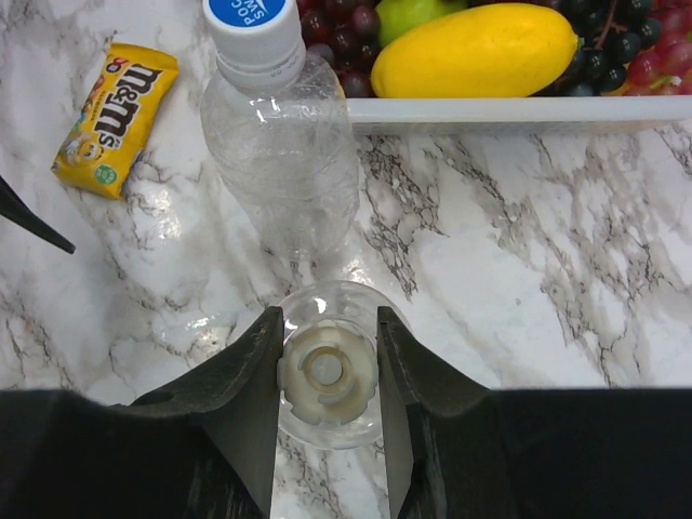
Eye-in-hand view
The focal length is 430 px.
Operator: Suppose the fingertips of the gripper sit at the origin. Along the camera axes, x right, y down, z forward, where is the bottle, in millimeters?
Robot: (-23, -70, 26)
